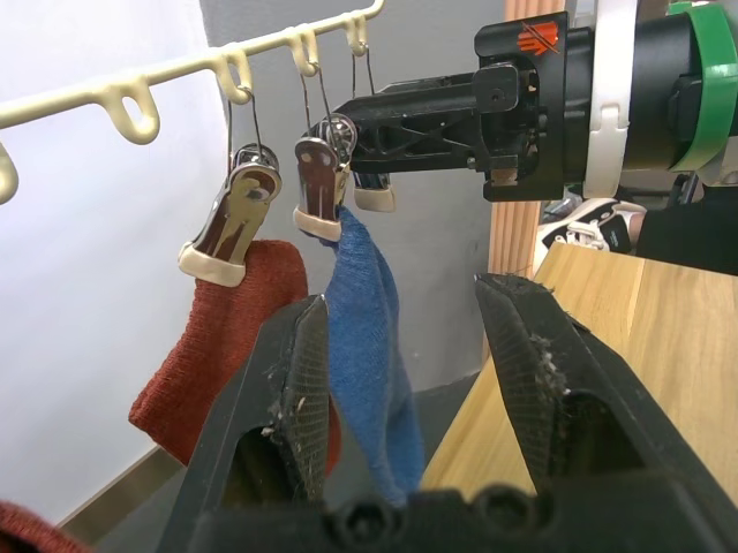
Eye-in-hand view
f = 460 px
Is it more than 0.1 metres from the camera to the surface at (679, 536)?
Answer: no
Could you figure out which of the surface at (632, 330) and the surface at (635, 419) is farther away?
Answer: surface at (632, 330)
How far do you reckon the surface at (679, 536) is from the surface at (218, 477)? (in m)
Answer: 0.055
Judging from the image, how far is the surface at (310, 459) from the surface at (635, 419)? (in m)
Answer: 0.049
How far away does the surface at (218, 477) sit from the point where this was shot? (in m)
Answer: 0.061
